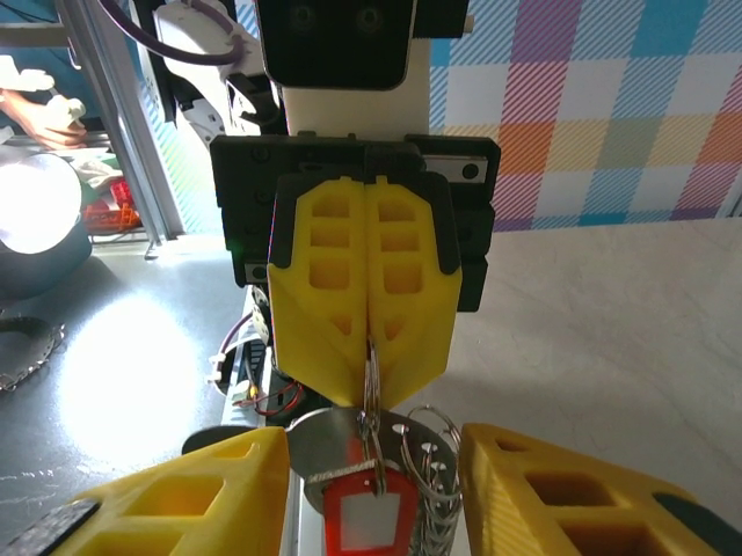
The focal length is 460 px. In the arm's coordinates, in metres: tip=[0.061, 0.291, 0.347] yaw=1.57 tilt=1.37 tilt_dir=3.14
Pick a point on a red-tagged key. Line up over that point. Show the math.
Red-tagged key: at (366, 524)
Going straight down, the gripper lands at: (373, 470)
Offset right in the image ≈ -0.001 m
Offset up in the image ≈ -0.006 m
Image right, in the arm's axes = (cos(yaw), sin(yaw)) = (cos(1.57), sin(1.57)) = (0.001, 1.000)
Image up, in the arm's axes = (-sin(yaw), cos(yaw)) = (-1.000, 0.001)
Move = offset right × image right + offset up × image up = -0.001 × (0.001, 1.000) + (-0.006) × (-1.000, 0.001) = (0.006, -0.001) m
New position = tip + move = (0.061, 0.291) + (0.006, -0.001) = (0.067, 0.290) m
Length of the move = √(0.006² + (-0.001)²) = 0.006 m
Lined up already (within 0.02 m)? 0.006 < 0.02, so yes
